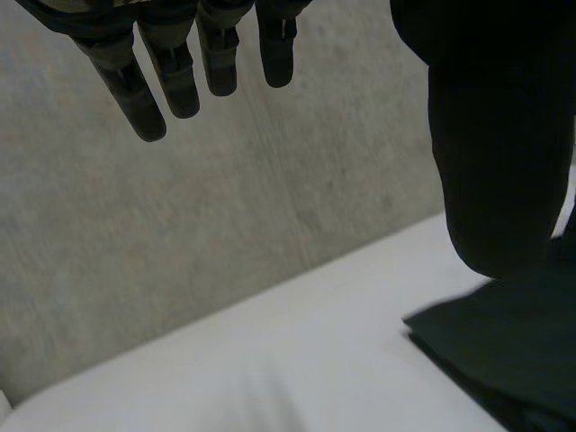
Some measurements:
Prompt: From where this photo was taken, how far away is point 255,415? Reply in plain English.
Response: Measured from the camera, point 255,415 is 38.6 centimeters away.

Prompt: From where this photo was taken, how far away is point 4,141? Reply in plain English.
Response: Measured from the camera, point 4,141 is 55.9 centimeters away.

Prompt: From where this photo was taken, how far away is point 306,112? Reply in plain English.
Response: Measured from the camera, point 306,112 is 70.0 centimeters away.

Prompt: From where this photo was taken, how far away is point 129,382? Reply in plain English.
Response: Measured from the camera, point 129,382 is 53.4 centimeters away.

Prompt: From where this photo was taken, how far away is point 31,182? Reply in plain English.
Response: Measured from the camera, point 31,182 is 57.5 centimeters away.

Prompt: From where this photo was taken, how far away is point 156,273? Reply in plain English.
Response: Measured from the camera, point 156,273 is 64.3 centimeters away.

